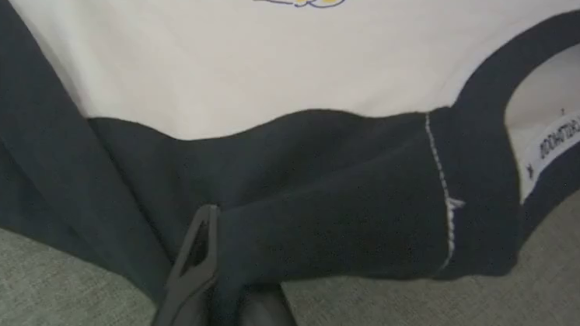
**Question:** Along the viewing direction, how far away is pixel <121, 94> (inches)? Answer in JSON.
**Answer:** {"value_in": 7}

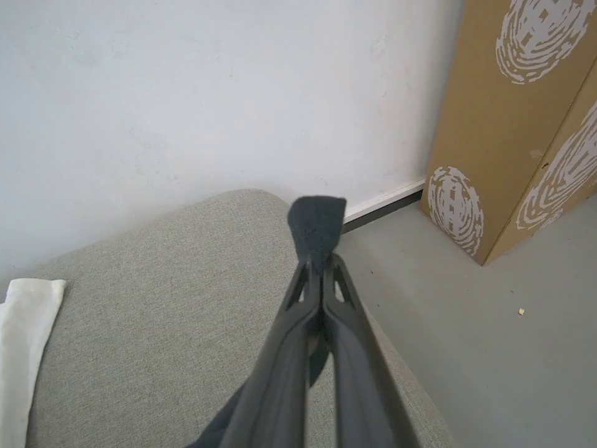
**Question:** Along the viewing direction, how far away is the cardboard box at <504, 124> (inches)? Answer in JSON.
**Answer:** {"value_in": 21}

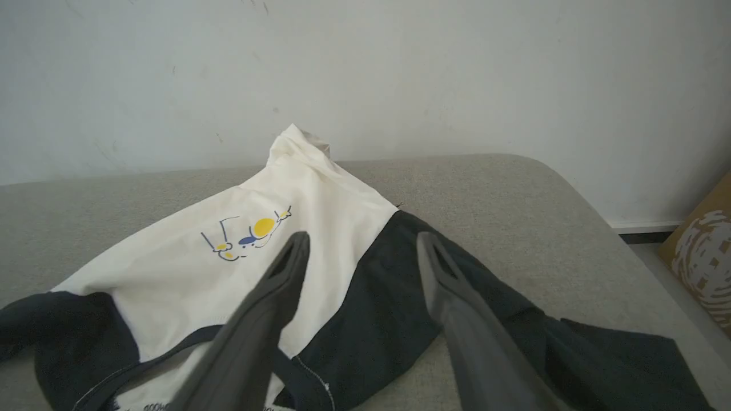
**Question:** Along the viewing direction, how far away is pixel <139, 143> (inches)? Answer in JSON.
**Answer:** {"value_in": 22}

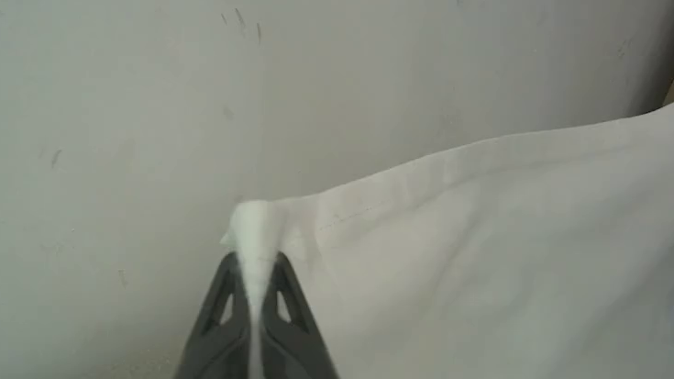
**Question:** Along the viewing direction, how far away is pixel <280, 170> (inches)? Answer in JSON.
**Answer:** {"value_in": 18}

